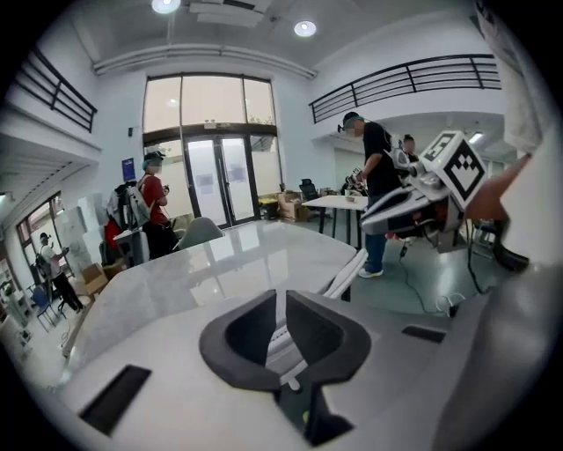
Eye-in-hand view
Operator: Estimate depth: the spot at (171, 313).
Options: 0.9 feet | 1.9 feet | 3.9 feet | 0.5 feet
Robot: 0.9 feet
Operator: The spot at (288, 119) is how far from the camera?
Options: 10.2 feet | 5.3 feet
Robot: 10.2 feet
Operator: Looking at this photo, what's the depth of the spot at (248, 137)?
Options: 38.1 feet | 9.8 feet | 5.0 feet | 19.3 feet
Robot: 9.8 feet
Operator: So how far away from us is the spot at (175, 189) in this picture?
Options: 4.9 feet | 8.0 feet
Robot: 8.0 feet
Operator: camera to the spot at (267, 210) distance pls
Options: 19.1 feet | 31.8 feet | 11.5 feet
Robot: 11.5 feet
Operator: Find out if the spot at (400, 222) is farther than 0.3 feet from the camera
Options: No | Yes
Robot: Yes
